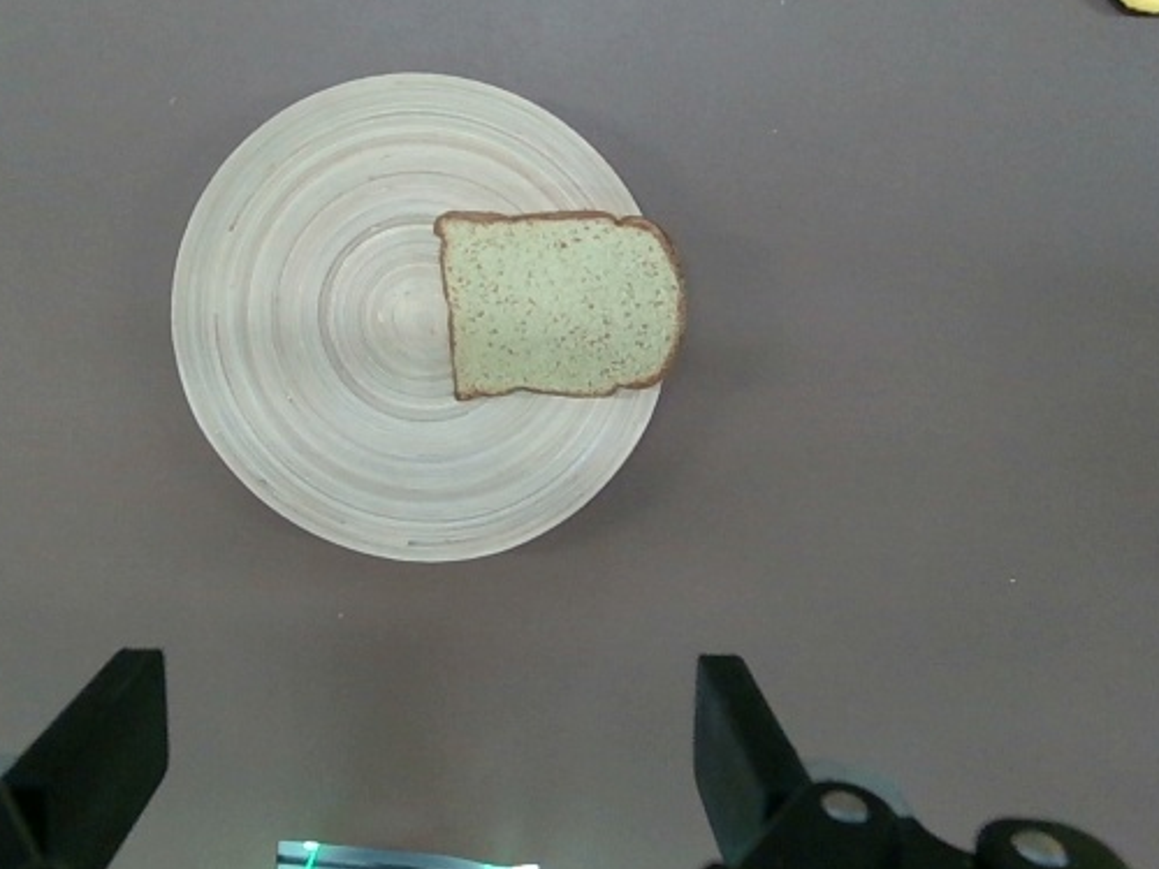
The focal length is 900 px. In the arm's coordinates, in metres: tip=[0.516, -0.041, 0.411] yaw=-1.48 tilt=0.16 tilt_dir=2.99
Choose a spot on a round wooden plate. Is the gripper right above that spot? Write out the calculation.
Round wooden plate: at (325, 325)
Where the gripper would land: (498, 280)
Gap right in the picture: about -0.110 m
Gap up in the picture: about -0.032 m
Picture right, in the arm's axes = (cos(yaw), sin(yaw)) = (cos(-1.48), sin(-1.48)) = (0.091, -0.996)
Picture up, in the arm's axes = (-sin(yaw), cos(yaw)) = (0.996, 0.091)
Move = gap right * picture right + gap up * picture up = -0.110 * (0.091, -0.996) + (-0.032) * (0.996, 0.091) = (-0.042, 0.107) m
New position = tip + move = (0.516, -0.041) + (-0.042, 0.107) = (0.474, 0.066) m
Distance to move = sqrt((-0.042)^2 + 0.107^2) = 0.115 m
Lined up (within 0.02 m)? 0.115 >= 0.02, so no
